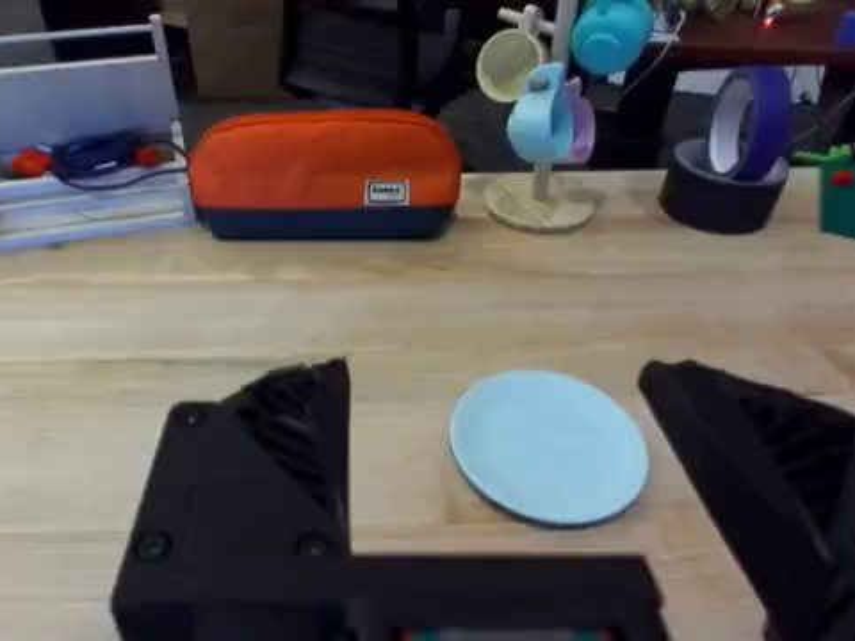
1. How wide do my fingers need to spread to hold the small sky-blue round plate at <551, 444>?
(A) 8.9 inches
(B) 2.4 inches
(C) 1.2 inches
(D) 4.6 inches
D
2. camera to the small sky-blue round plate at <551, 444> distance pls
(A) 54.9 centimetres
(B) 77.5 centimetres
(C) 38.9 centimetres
C
